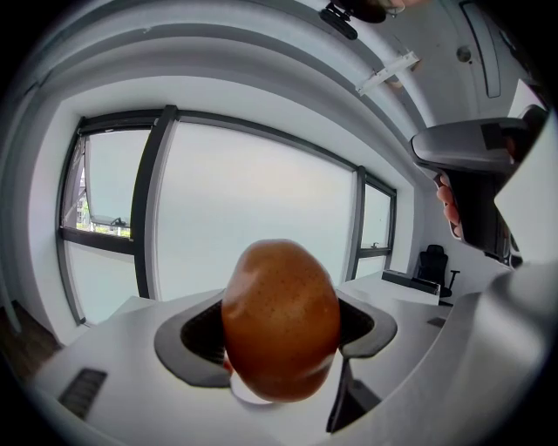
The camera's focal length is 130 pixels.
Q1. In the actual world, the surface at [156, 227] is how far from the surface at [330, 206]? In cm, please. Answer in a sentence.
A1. The distance of the surface at [156, 227] from the surface at [330, 206] is about 127.8cm.

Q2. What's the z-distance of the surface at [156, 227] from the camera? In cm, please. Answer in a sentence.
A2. In this image, the depth of the surface at [156, 227] is roughly 61.2cm.

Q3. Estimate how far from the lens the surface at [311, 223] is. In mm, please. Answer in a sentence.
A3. From where the picture was taken, the surface at [311, 223] is about 1038mm away.

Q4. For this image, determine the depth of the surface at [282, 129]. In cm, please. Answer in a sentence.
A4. The distance between the lens and the surface at [282, 129] is 79.2cm.

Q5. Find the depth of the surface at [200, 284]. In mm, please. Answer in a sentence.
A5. The camera is separated from the surface at [200, 284] by 740mm.

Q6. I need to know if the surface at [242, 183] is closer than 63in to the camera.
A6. yes

